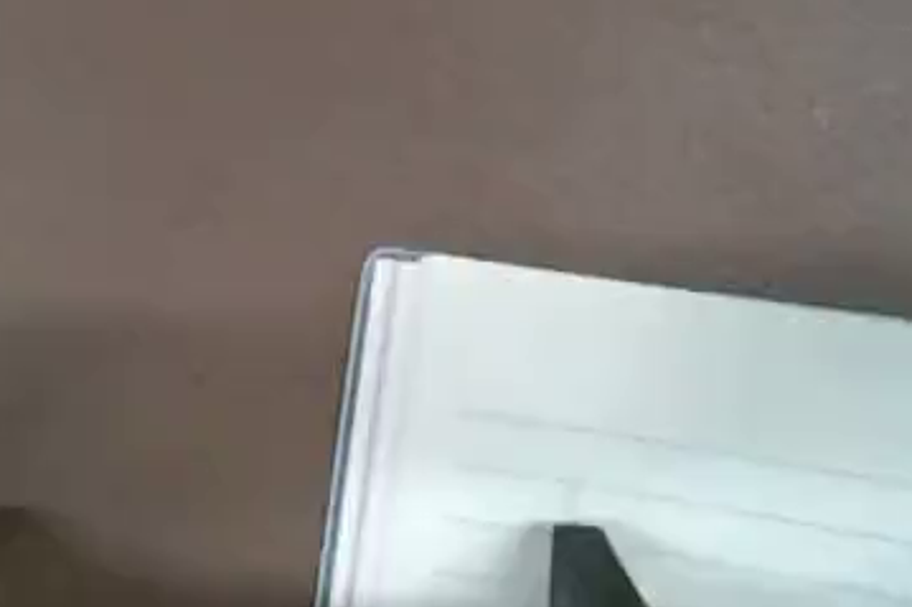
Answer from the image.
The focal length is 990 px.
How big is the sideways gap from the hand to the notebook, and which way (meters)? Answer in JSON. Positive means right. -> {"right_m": 0.088}
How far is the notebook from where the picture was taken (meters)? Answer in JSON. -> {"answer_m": 0.140}
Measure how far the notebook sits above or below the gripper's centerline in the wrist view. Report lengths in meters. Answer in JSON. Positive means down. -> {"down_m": -0.011}
